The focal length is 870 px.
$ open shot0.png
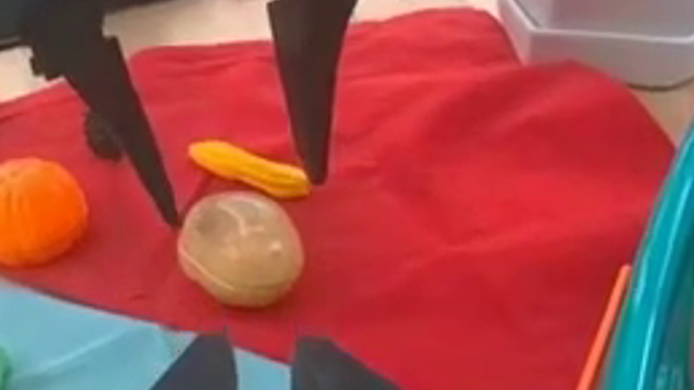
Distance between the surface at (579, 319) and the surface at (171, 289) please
About 15.2 centimeters apart.
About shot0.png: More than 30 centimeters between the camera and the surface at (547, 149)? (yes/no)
yes
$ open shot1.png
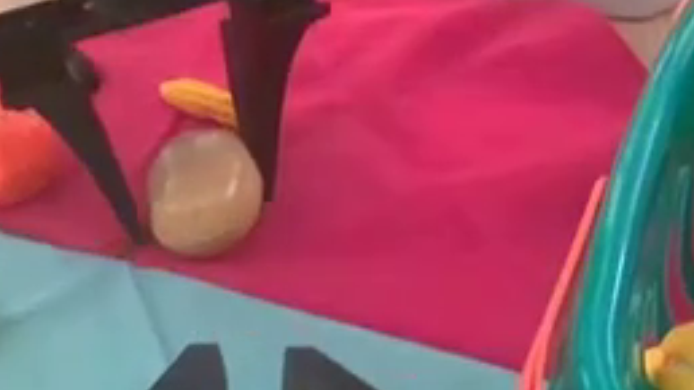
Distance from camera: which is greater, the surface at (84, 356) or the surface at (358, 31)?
That's the surface at (358, 31).
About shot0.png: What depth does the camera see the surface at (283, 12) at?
Around 32.8 centimeters.
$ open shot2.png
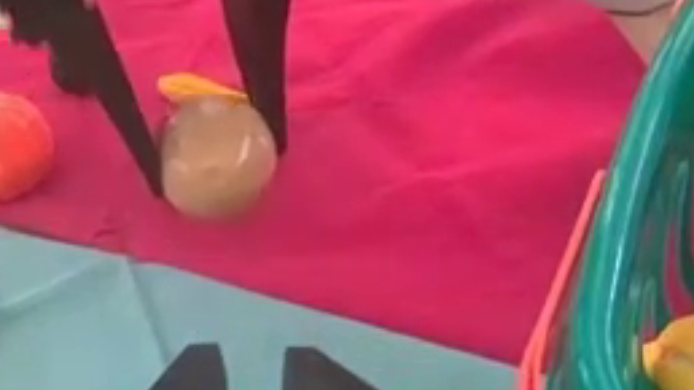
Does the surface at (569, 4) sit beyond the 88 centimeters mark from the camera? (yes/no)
no
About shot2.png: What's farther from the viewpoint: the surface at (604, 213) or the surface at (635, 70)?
the surface at (635, 70)
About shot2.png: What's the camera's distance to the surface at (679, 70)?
Looks like 22.1 centimeters.
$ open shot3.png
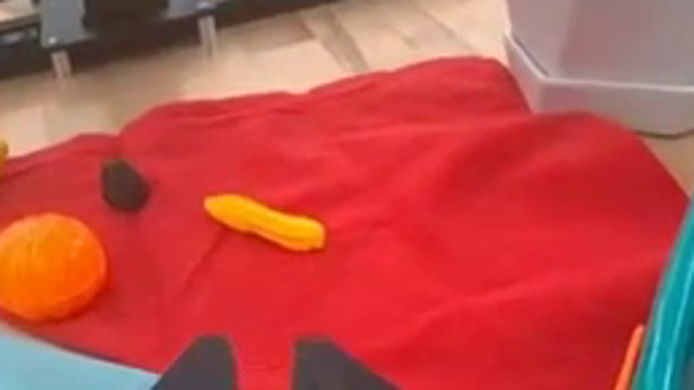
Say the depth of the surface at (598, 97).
Close to 45.8 centimeters.
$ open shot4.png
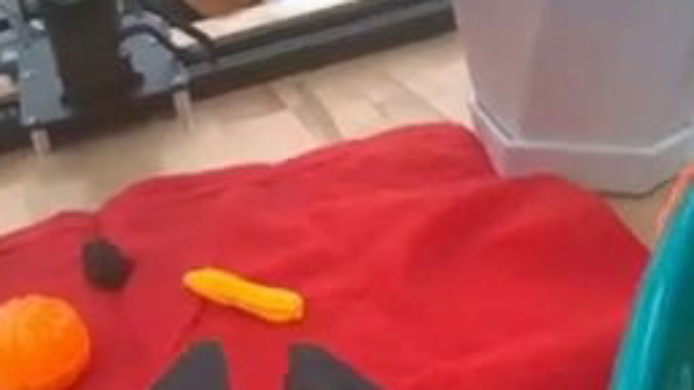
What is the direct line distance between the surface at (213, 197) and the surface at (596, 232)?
20.5 centimeters or so.
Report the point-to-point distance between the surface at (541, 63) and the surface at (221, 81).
My estimate is 28.5 centimeters.
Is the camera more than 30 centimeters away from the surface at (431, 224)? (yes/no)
yes
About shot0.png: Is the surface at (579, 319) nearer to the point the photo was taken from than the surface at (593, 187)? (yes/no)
yes
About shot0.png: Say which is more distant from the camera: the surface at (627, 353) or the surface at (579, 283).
Looks like the surface at (579, 283).
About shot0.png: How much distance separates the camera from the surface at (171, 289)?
I'd estimate 34.3 centimeters.
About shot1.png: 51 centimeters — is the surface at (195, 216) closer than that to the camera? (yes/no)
yes
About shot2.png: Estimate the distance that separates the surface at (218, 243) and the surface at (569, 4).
Somewhere around 19.9 centimeters.
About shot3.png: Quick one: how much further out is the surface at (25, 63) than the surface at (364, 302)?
Depth difference is 24.8 centimeters.
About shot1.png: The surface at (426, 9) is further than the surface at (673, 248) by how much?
Depth difference is 18.5 centimeters.
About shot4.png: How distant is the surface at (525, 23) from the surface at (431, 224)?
10.3 centimeters
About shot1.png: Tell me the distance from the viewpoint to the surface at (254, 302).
Looks like 29.9 centimeters.
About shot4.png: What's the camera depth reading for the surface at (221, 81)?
The depth is 65.8 centimeters.
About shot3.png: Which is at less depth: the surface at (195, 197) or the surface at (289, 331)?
That's the surface at (289, 331).
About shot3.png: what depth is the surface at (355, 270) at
37.8 centimeters from the camera.
